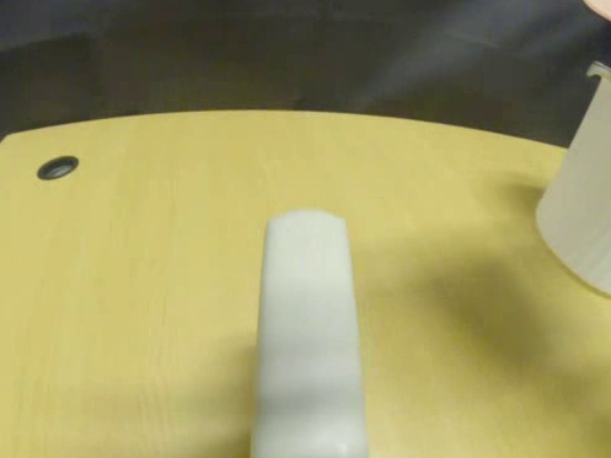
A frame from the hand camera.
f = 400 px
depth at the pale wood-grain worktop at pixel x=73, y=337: 264 mm
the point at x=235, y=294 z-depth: 315 mm
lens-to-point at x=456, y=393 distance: 262 mm
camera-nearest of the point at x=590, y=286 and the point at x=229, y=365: the point at x=229, y=365
